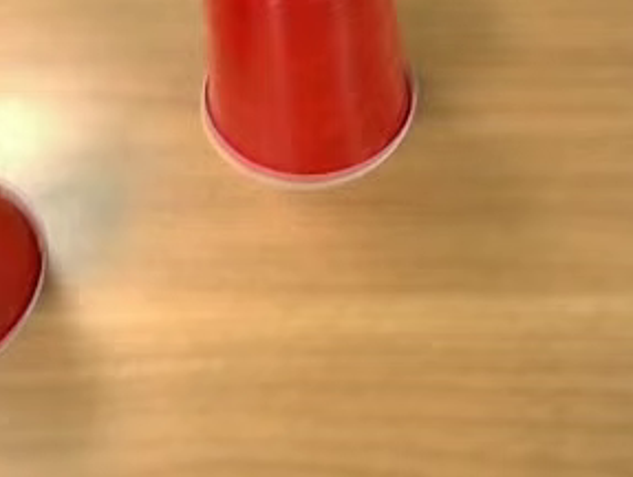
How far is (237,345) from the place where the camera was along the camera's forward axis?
342 millimetres

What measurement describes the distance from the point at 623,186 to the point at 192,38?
0.208 m

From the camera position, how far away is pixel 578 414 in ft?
1.066

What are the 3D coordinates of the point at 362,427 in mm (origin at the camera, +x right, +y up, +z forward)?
(17, -68, 327)

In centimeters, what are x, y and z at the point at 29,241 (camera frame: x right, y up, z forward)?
(-11.9, -0.1, 35.4)

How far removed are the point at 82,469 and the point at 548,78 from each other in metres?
0.257

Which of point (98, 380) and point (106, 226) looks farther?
point (106, 226)

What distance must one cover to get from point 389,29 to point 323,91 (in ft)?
0.121

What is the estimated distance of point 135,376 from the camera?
33.8 cm

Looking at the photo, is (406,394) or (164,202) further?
(164,202)

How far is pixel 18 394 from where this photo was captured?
337 millimetres

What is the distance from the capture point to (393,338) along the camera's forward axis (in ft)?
1.118

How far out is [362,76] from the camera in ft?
1.085

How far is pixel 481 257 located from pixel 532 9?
13.5cm

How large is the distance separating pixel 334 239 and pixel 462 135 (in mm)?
75

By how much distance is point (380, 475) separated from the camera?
319mm

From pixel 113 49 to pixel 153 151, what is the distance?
65 millimetres

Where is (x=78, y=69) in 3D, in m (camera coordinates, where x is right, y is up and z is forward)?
(-0.116, 0.082, 0.405)

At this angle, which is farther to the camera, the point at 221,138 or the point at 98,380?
the point at 221,138

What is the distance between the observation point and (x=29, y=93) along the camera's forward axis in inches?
15.78

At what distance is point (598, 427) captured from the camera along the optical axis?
12.71 inches
